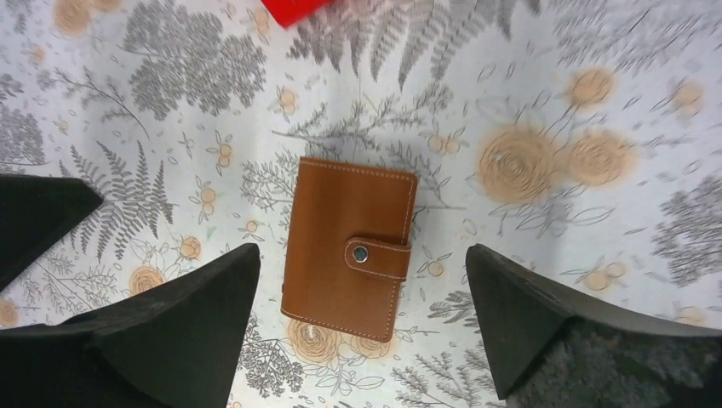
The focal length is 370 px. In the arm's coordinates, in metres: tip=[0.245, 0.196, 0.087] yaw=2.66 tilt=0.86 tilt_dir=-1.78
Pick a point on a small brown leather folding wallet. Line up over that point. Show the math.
Small brown leather folding wallet: at (340, 246)
Spot straight below the gripper: (399, 232)
Gap right in the picture ≈ -0.035 m
Gap up in the picture ≈ -0.010 m
Picture right, in the arm's axes = (cos(yaw), sin(yaw)) = (cos(2.66), sin(2.66)) = (-0.886, 0.463)
Picture up, in the arm's axes = (-sin(yaw), cos(yaw)) = (-0.463, -0.886)
Move = gap right × picture right + gap up × picture up = -0.035 × (-0.886, 0.463) + (-0.010) × (-0.463, -0.886) = (0.036, -0.007) m
Goal = tip + move = (0.245, 0.196) + (0.036, -0.007) = (0.281, 0.189) m
Length of the move = √(0.036² + (-0.007)²) = 0.037 m
Lined up already (within 0.02 m)? 0.037 ≥ 0.02, so no
